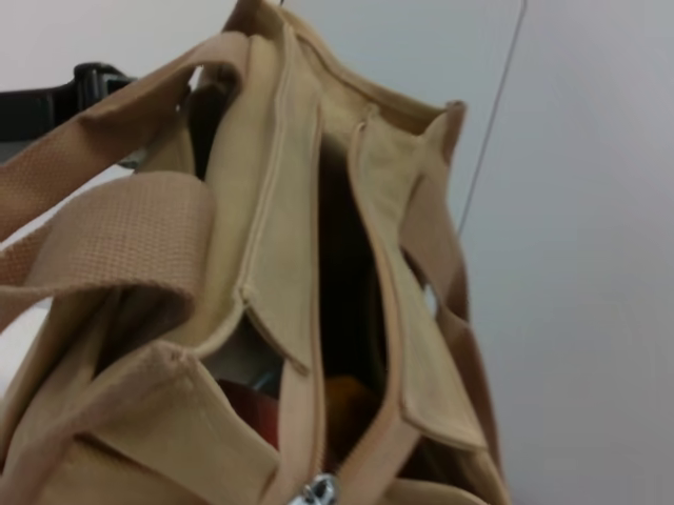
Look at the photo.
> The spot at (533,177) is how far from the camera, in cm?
About 59.6 centimeters.
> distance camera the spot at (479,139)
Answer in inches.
I'd say 25.2 inches.
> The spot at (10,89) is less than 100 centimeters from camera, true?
Yes.
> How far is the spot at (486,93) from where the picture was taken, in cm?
Looks like 64.5 centimeters.
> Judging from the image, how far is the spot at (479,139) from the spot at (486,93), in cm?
About 4.8 centimeters.
